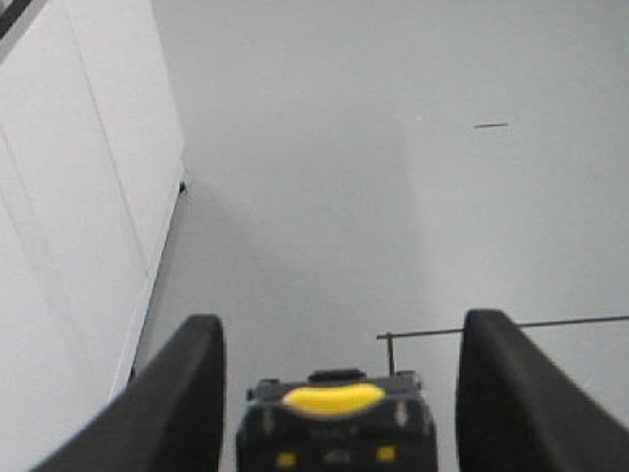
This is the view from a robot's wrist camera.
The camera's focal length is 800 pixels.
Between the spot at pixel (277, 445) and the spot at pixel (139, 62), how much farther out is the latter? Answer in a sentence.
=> The gap is 5.0 ft.
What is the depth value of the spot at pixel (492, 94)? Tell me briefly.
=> Maybe 7.3 ft.
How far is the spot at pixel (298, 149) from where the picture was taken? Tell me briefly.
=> 7.0 ft or so.
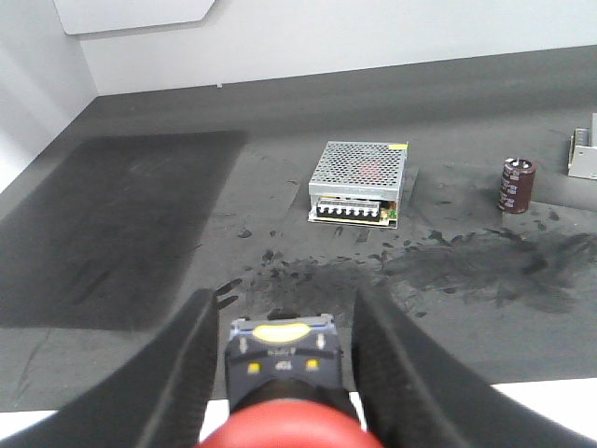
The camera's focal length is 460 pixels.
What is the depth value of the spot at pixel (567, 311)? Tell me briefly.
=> Maybe 1.2 ft.
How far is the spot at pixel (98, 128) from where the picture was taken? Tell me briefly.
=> 2.7 ft or so.
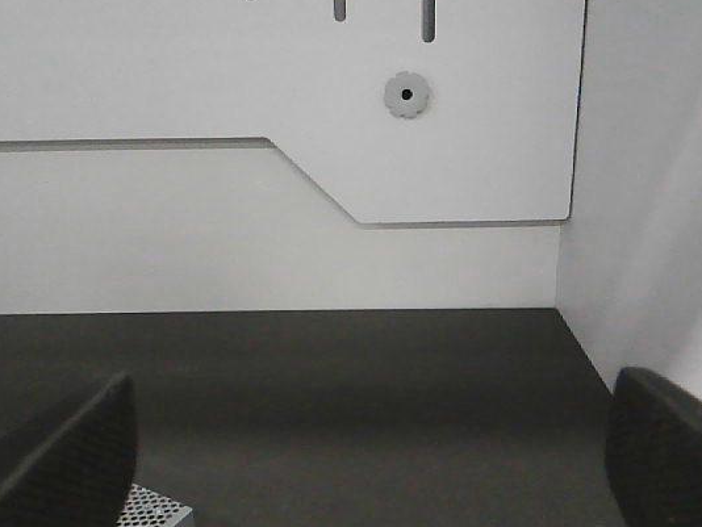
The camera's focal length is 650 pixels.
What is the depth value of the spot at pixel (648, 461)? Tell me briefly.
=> Maybe 0.3 ft.
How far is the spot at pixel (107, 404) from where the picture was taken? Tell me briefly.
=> 0.3 ft or so.
